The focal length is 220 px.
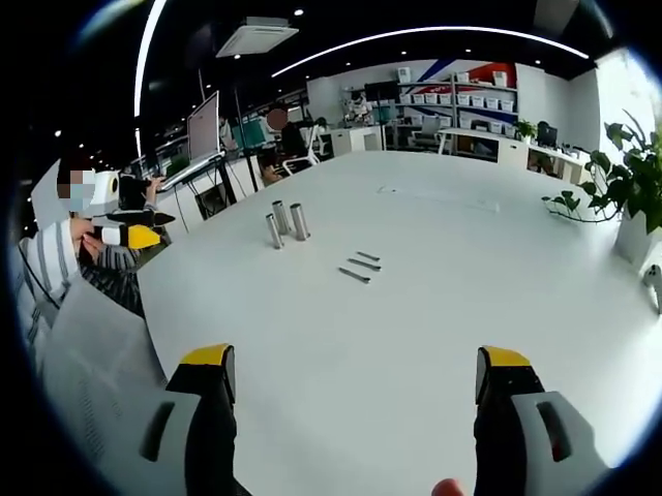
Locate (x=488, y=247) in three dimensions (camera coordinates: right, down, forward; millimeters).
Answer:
(229, -9, 296)

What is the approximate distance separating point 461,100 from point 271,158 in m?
4.219

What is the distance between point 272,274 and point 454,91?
5285 millimetres

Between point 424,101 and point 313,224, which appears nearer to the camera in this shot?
point 313,224

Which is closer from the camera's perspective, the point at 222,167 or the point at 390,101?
the point at 222,167

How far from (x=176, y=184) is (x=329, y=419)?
2.426 ft

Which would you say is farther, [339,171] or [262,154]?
[262,154]

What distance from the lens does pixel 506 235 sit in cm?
31.5

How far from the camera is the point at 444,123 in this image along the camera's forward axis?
12.967ft

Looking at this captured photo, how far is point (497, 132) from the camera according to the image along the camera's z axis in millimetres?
3304

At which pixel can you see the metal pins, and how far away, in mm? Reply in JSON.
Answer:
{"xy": [300, 222], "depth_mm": 368}

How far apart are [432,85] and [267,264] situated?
215.92 inches

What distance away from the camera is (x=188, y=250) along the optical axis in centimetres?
43.7

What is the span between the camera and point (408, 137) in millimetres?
4566

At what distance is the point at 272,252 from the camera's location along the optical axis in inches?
14.51

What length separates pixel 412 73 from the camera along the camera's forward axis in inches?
146.18

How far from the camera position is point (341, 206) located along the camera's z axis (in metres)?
0.490

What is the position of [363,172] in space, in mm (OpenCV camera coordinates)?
(65, -282, 728)
